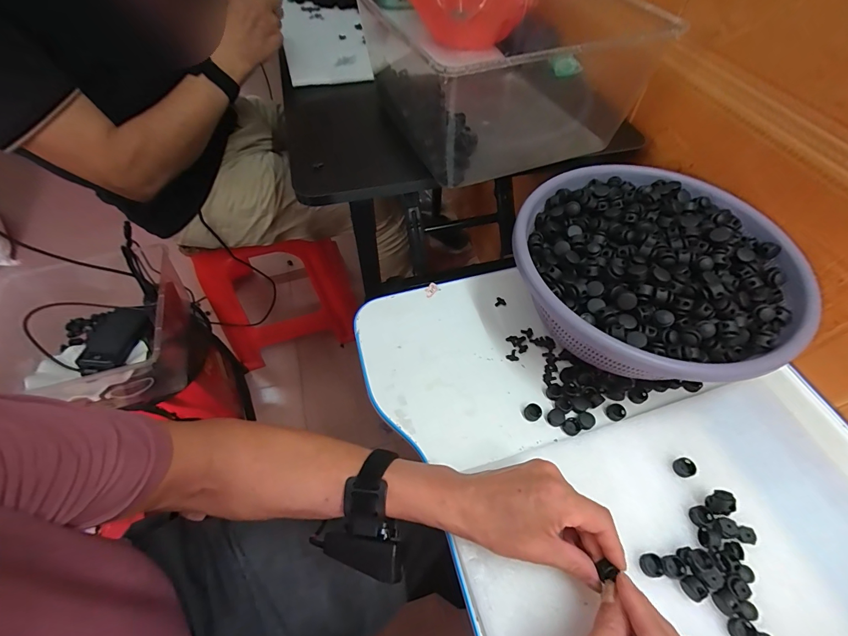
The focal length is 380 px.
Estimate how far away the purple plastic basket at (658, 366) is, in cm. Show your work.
Endpoints: (520, 274), (815, 274)
Physical span ≈ 34.1 cm
Span in pixels = 815 − 520 = 295 px
Depth = focal length × physical span / span in pixels = 380 × 34.1 / 295 = 43.9 cm
